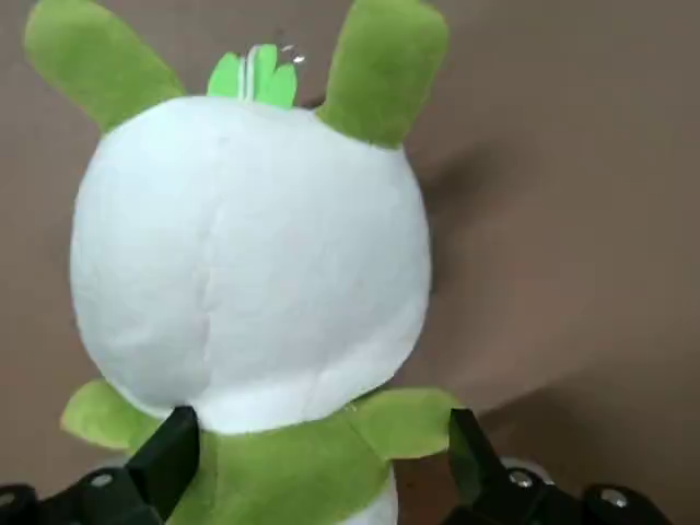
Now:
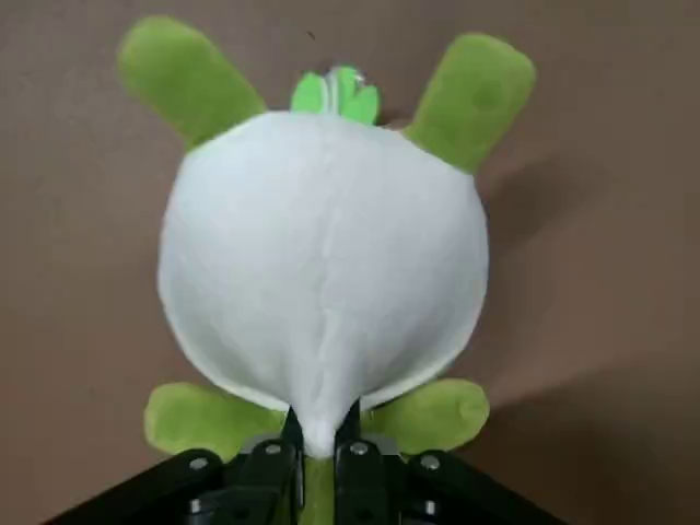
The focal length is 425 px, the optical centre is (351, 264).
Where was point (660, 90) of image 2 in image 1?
[627, 97]
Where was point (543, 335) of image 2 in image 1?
[518, 341]
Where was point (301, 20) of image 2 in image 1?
[265, 20]
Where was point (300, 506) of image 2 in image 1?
on the gripper
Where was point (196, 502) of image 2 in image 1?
on the gripper
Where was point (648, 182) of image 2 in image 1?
[616, 188]
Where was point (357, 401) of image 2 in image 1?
moved
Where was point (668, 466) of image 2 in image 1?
[636, 461]
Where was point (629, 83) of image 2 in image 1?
[598, 90]
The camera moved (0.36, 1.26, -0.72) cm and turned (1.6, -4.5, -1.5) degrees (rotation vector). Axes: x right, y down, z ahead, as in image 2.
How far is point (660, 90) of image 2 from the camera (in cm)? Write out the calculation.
In image 1: (627, 97)
Lens distortion: small
Without the rotation = (627, 97) rotated by (-1.6, 4.5, 1.5) degrees = (678, 110)
Parallax in y = 110 - 90 = 20 px
Pixels from centre = 110 - 264 = -154 px
Depth = (focal length * move down - pixels from centre * move ahead) / parallax = (425 * 1.26 - (-154) * (-0.72)) / 20 = (535.5 - 110.88) / 20 = 424.62 / 20 = 21.2 cm
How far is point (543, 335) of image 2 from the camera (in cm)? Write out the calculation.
In image 1: (518, 341)
Lens distortion: small
Without the rotation = (518, 341) rotated by (-1.6, 4.5, 1.5) degrees = (557, 361)
Parallax in y = 361 - 335 = 26 px
Pixels from centre = 361 - 264 = 97 px
Depth = (focal length * move down - pixels from centre * move ahead) / parallax = (425 * 1.26 - 97 * (-0.72)) / 26 = (535.5 - (-69.84)) / 26 = 605.34 / 26 = 23.3 cm
